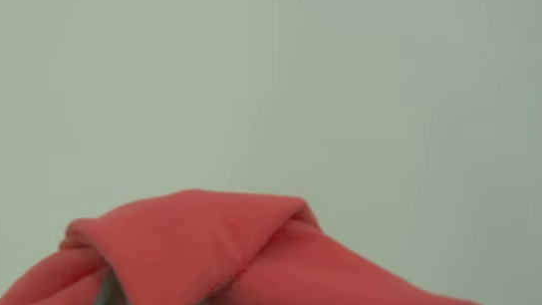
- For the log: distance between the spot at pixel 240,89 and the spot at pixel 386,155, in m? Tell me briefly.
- Roughly 0.271 m in a straight line.
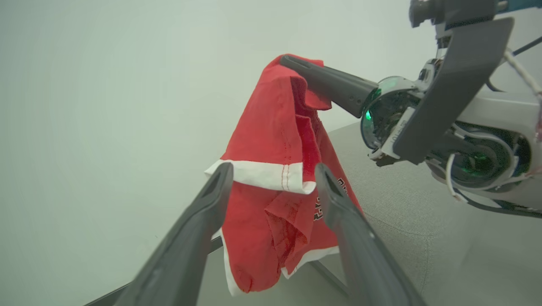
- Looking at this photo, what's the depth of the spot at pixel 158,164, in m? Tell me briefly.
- It's about 0.559 m away.
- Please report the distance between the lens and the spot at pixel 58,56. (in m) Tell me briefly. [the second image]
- Maybe 0.377 m.
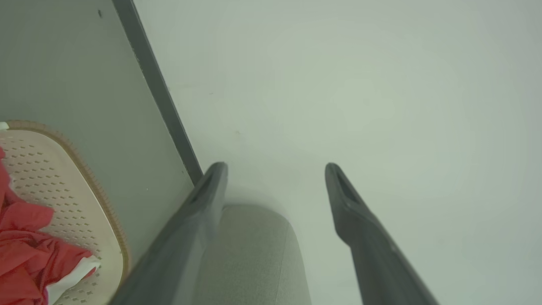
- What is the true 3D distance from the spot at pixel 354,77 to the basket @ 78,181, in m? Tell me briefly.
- Estimated: 0.555 m.
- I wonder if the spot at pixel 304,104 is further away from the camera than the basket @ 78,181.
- Yes.
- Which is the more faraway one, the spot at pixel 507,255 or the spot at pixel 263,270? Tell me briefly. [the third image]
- The spot at pixel 507,255 is the farther one.
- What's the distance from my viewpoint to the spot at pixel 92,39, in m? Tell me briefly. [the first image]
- Approximately 0.599 m.
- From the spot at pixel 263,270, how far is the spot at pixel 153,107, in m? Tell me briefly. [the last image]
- Roughly 0.529 m in a straight line.
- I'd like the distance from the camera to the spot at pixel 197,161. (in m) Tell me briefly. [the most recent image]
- 0.758 m or so.
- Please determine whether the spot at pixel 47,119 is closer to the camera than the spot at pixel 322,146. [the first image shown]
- Yes.
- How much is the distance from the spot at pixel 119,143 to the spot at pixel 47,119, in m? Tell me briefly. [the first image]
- The distance is about 0.093 m.
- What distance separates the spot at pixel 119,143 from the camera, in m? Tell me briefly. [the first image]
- Somewhere near 0.595 m.
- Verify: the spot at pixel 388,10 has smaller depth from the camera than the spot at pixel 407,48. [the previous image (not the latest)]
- Yes.
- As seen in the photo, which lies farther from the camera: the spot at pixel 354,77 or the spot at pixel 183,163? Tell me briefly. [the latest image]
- That's the spot at pixel 183,163.
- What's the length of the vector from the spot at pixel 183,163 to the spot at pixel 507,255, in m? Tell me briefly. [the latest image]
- Around 1.094 m, point to point.
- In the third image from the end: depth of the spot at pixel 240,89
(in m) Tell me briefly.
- Approximately 0.706 m.
